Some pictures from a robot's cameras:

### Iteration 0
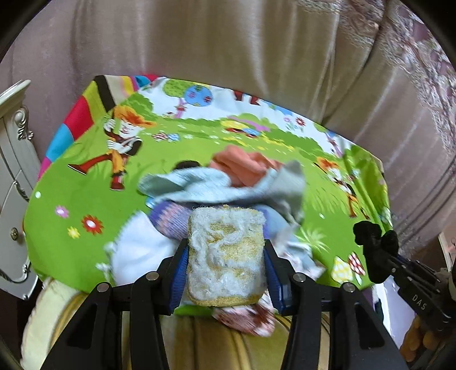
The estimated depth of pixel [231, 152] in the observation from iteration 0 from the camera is 0.27 metres.
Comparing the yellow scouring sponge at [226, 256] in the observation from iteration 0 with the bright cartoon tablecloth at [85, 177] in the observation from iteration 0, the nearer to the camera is the yellow scouring sponge.

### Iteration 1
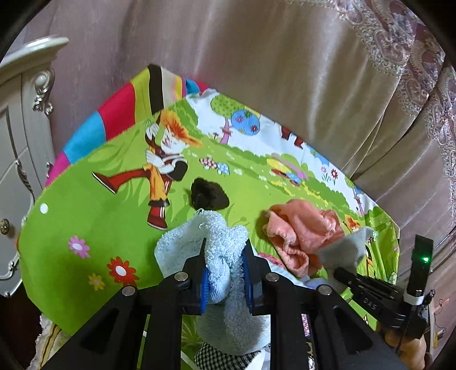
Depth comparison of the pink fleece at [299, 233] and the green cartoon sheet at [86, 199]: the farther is the pink fleece.
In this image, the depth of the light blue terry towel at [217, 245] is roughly 0.10 metres.
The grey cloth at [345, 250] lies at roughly 0.19 metres from the camera.

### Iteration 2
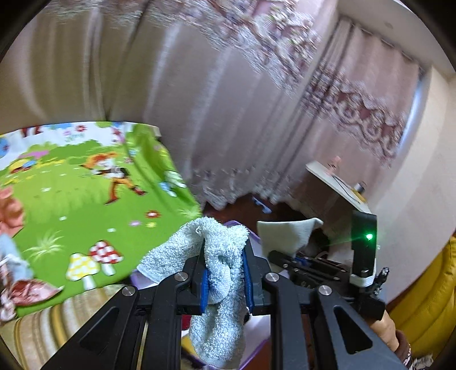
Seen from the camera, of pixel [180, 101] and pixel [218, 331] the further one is pixel [180, 101].

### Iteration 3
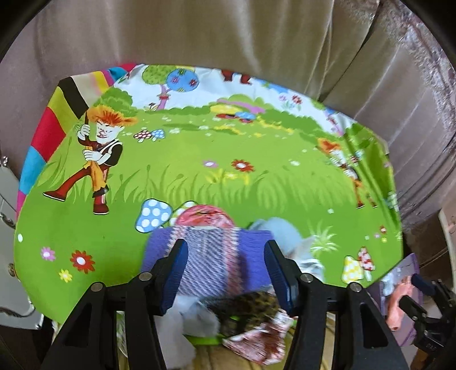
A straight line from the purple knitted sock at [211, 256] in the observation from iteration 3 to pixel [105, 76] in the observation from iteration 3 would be 0.48 metres long.
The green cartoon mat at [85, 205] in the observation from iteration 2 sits 0.30 metres from the camera.
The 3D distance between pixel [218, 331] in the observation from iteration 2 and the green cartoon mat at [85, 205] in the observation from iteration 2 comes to 0.38 metres.
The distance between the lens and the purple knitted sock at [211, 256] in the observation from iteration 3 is 0.15 metres.
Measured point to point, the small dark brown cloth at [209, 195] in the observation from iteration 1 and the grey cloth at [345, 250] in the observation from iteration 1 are 0.21 metres apart.
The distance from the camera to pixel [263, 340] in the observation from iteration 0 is 0.13 metres.
